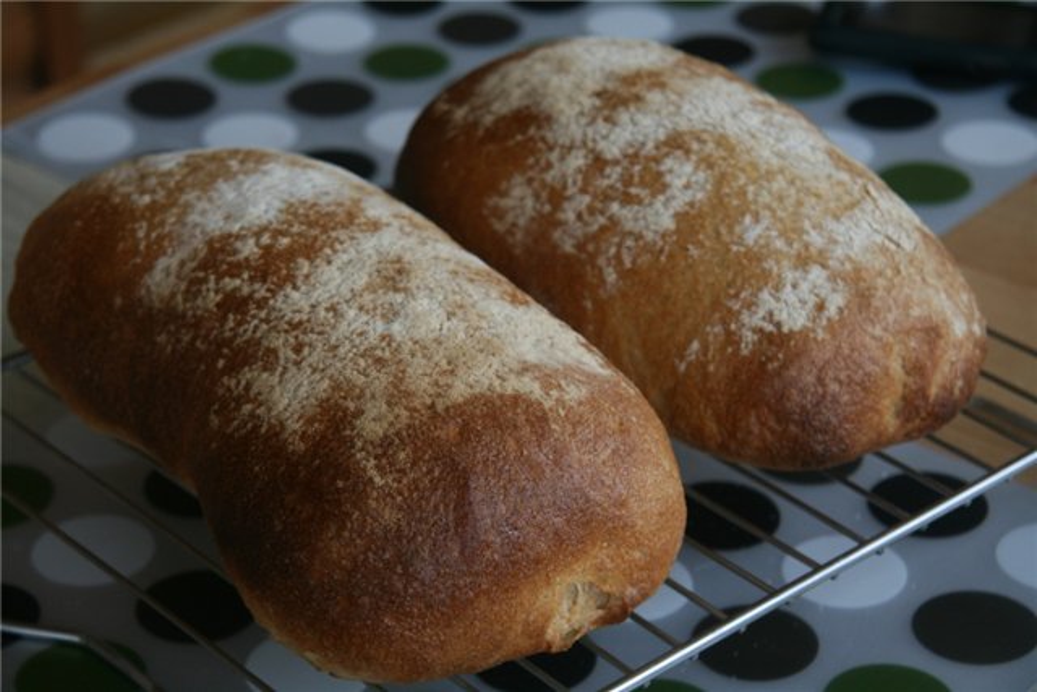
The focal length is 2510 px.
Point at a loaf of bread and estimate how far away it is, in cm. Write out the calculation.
Position in the image: (355, 412)
Edges: (54, 208), (637, 602)
Span in pixels = √((637 − 54)² + (602 − 208)²) = 704 px
Physical span ≈ 21.0 cm
Depth = focal length × physical span ÷ span in pixels = 2510 × 21.0 ÷ 704 = 74.9 cm
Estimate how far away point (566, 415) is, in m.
0.740
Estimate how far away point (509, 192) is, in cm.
86.4
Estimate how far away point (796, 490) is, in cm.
86.1
